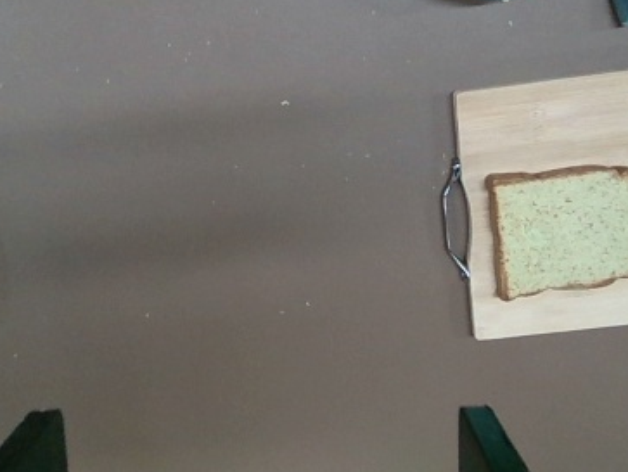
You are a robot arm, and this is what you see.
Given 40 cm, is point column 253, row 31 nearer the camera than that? nope
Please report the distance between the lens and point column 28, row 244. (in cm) roughly 63.5 cm
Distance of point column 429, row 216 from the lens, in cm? roughly 61.6 cm
